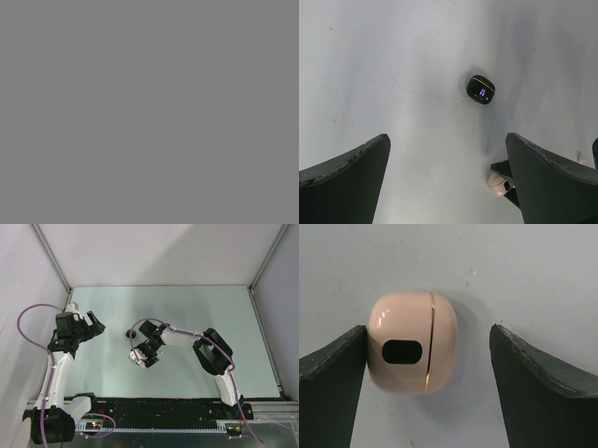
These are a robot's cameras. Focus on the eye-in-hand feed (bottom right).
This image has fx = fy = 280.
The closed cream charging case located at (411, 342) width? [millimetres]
I'd estimate 41 mm.
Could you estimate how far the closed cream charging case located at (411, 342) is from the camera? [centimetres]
About 13.0 cm from the camera.
